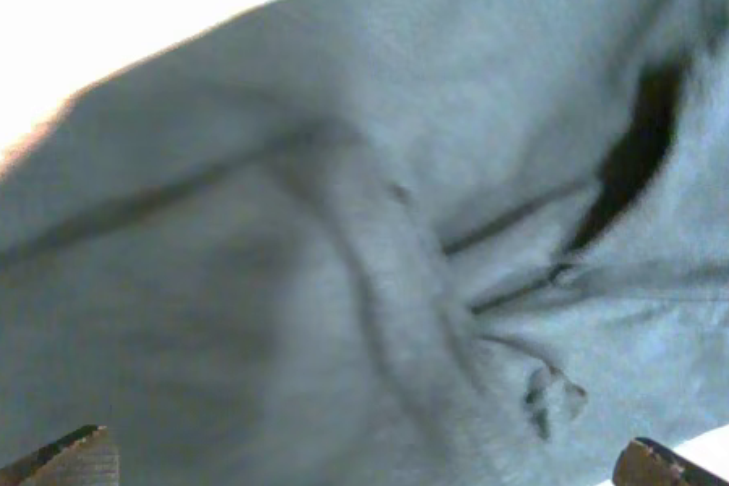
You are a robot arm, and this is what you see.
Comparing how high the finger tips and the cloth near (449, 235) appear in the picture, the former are lower.
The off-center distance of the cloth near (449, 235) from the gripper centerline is 30mm to the right.
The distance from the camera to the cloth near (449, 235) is 195mm.
